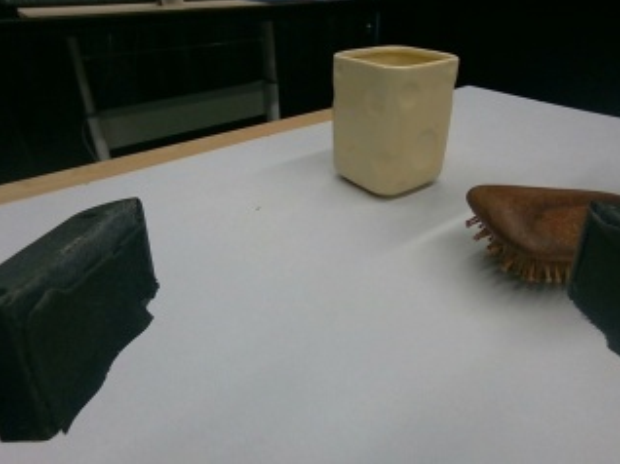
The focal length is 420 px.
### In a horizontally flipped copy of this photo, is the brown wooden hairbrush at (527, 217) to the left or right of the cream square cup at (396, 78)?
left

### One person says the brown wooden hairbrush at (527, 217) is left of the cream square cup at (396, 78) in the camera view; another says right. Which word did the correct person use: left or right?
right

